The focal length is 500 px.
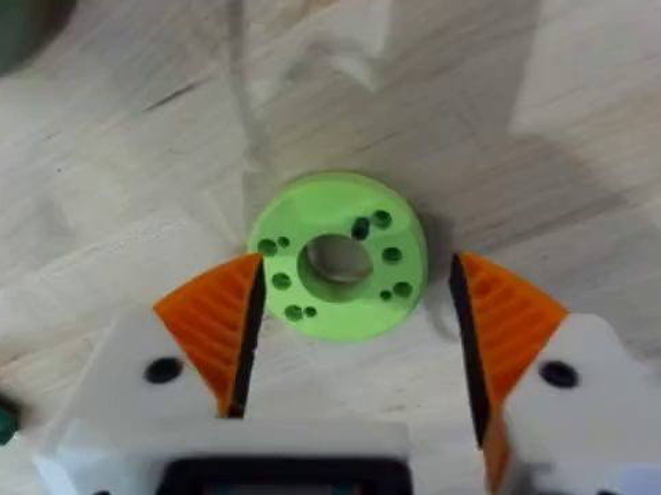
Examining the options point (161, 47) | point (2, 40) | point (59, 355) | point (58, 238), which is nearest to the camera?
point (2, 40)

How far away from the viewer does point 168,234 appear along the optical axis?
0.274 m

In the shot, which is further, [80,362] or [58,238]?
[80,362]

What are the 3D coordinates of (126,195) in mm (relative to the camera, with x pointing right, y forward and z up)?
(-107, 268, 27)

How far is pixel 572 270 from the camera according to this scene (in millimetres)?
249

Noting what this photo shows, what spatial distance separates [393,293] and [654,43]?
6.12 inches

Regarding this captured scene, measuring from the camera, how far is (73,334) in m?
0.315

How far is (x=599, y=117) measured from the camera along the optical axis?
21.7 cm

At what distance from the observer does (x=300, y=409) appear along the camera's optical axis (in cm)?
31.4

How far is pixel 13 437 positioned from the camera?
364 millimetres

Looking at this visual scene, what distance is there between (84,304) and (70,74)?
0.133m

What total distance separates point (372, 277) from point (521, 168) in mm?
87

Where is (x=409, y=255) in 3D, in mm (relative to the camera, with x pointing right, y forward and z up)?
(38, 237, -4)

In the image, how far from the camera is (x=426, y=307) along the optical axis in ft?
0.888

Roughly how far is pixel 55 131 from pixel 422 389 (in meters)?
0.242

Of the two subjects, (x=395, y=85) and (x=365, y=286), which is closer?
(x=395, y=85)

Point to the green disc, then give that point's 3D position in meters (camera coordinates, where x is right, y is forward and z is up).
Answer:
(338,270), at (0.004, 0.267, -0.012)

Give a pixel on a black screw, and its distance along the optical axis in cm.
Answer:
[361, 228], 22.9 cm

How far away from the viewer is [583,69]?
210mm
